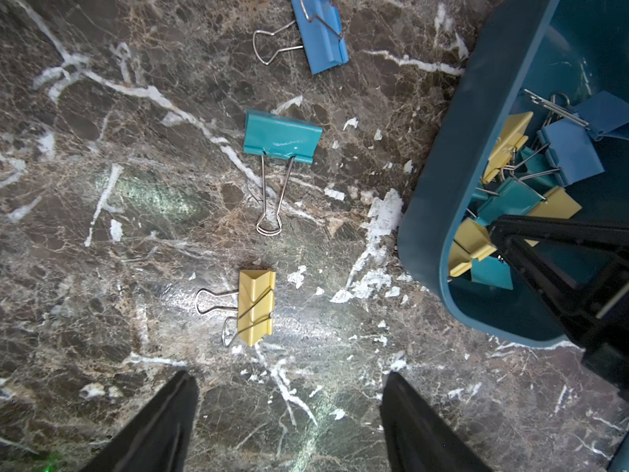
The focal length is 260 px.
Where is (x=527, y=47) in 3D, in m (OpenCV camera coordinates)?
(0.120, -0.101, 0.165)

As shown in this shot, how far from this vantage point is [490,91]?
18.1cm

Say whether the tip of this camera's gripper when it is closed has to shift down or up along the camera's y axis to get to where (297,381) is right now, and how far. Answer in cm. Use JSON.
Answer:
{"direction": "down", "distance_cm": 7.2}

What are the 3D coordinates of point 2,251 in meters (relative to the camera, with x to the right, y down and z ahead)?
(-0.197, 0.009, 0.146)

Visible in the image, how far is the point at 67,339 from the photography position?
0.168 m

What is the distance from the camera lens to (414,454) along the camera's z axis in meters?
0.078

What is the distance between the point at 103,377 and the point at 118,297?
0.201 ft

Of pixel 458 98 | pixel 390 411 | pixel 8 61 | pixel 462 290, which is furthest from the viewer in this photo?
pixel 462 290

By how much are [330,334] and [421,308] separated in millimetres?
93

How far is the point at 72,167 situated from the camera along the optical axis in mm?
150

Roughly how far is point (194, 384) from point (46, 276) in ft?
0.505

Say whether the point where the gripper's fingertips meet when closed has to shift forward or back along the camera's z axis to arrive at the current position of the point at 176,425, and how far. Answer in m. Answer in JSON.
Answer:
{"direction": "back", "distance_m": 0.022}

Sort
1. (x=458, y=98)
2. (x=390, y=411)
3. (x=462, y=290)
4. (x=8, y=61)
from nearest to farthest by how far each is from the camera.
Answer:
(x=390, y=411) → (x=8, y=61) → (x=458, y=98) → (x=462, y=290)

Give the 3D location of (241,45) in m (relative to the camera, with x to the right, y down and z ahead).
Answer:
(-0.049, -0.117, 0.169)

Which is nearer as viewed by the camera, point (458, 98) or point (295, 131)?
point (295, 131)

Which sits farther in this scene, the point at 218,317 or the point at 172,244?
the point at 218,317

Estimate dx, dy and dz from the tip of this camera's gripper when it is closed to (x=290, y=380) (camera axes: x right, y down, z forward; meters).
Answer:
(-0.012, 0.071, 0.140)

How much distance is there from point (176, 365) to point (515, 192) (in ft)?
1.031

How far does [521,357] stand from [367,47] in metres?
0.352

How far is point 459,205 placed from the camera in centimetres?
16.9

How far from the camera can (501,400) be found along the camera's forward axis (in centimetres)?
33.6

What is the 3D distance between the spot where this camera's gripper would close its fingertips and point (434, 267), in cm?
12.6

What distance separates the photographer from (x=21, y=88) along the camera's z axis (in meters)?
0.135

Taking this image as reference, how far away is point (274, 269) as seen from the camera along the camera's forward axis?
20.8 centimetres

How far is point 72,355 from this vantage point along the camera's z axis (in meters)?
0.171

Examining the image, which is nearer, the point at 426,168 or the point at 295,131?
the point at 295,131

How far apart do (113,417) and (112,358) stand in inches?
1.94
